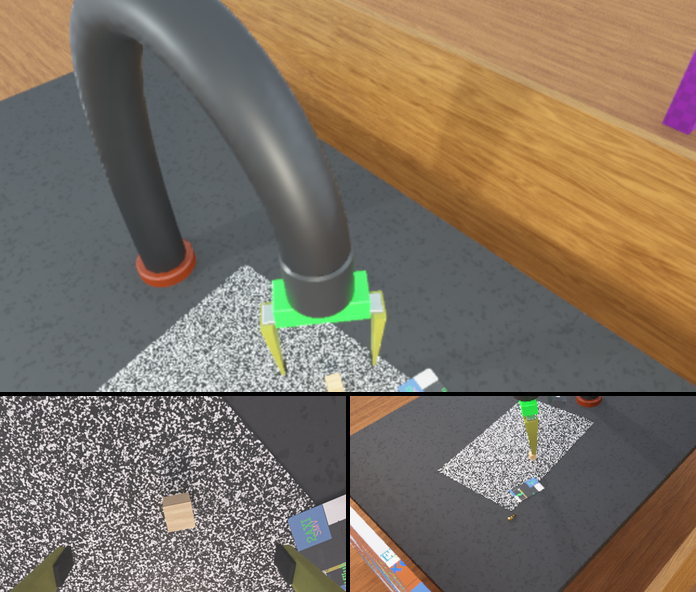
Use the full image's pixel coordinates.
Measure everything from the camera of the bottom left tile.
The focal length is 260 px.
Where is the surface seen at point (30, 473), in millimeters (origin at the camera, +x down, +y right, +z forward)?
(-14, -100, 181)

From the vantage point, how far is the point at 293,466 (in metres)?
0.184

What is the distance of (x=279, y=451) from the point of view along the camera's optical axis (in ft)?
0.593

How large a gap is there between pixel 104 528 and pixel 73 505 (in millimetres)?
29

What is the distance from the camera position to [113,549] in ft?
0.663

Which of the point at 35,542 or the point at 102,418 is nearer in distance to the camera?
the point at 102,418

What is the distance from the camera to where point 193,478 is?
18.4cm

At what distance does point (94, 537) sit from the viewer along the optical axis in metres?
0.198

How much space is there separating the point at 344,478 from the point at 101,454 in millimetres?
175

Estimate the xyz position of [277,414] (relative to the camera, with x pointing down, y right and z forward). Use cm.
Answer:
(-5.3, 6.9, 17.2)

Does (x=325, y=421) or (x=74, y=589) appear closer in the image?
(x=325, y=421)

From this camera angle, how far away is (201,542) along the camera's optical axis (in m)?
0.202

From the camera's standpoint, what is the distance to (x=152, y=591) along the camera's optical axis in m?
0.216

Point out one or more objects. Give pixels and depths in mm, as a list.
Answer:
- card (323,537): 202 mm
- block (178,512): 172 mm

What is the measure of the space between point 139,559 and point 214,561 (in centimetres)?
6.0

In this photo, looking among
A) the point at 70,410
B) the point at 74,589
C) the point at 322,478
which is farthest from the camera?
the point at 74,589

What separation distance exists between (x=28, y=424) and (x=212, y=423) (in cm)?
12.1

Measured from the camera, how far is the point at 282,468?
0.601 ft
